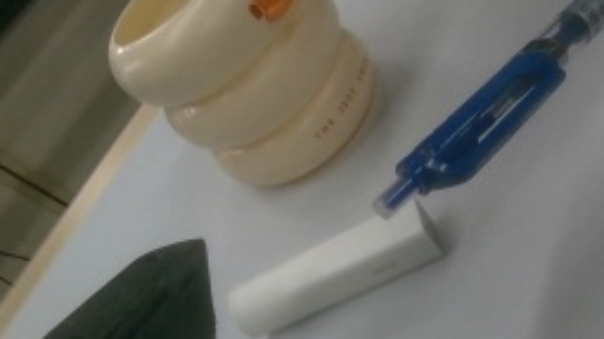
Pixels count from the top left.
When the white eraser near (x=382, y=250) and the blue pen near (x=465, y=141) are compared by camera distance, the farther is the white eraser.
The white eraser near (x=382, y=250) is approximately 2.4 cm in width.
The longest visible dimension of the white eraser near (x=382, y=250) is 9.1 cm.
